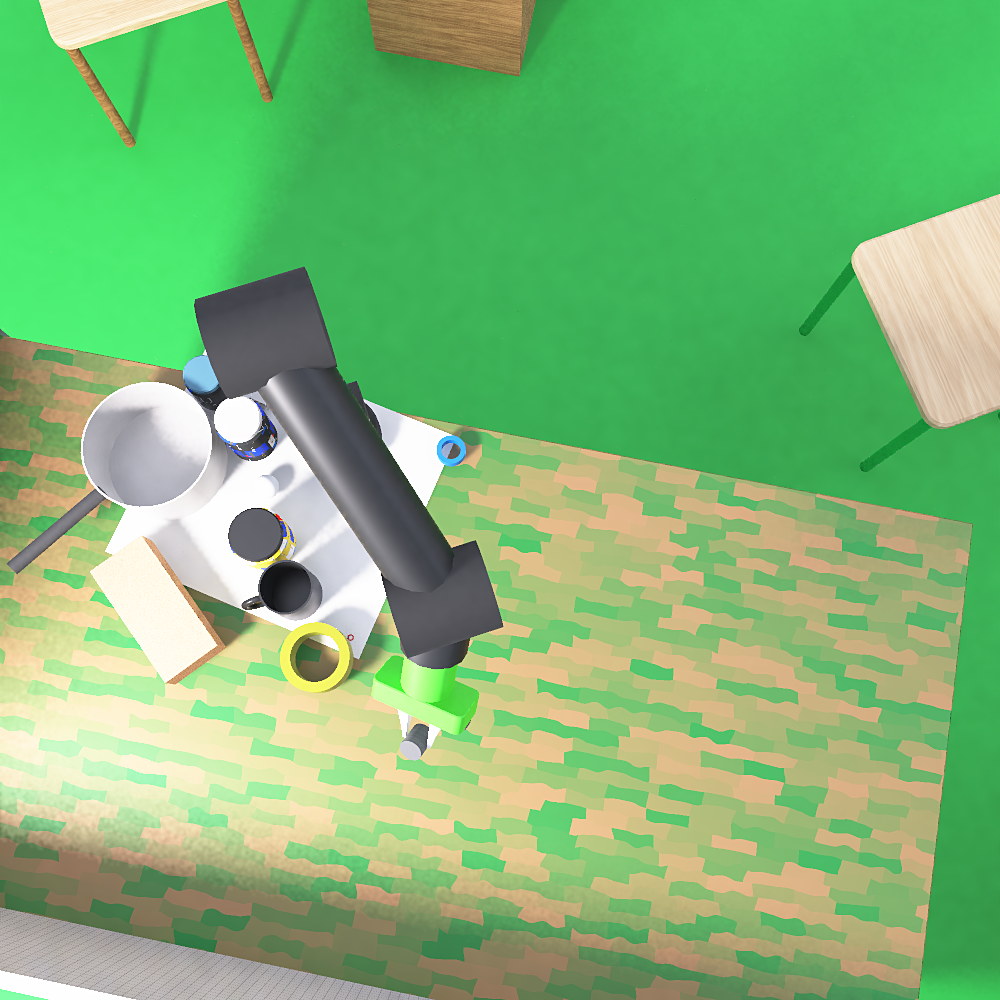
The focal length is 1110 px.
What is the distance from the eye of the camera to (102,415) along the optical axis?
1738mm

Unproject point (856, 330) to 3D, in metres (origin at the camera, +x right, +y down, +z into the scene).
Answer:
(0.910, -0.433, 2.843)

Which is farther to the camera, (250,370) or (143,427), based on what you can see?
(143,427)

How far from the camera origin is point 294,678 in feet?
5.57

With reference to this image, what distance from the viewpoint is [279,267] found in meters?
2.87

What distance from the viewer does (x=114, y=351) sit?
282.3 cm

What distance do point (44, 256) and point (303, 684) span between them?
1727mm

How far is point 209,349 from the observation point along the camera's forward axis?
1043mm

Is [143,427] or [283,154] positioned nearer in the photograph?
[143,427]

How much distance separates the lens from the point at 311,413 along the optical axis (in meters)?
1.09

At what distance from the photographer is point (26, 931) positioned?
1.57 m

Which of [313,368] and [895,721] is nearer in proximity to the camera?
[313,368]

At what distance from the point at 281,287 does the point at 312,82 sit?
2.15m

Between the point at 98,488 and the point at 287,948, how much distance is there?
0.75 metres

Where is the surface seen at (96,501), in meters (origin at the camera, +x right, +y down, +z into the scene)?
(-0.611, 0.002, 1.686)

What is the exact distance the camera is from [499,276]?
9.410 feet

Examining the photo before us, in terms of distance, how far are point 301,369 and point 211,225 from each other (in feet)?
6.52
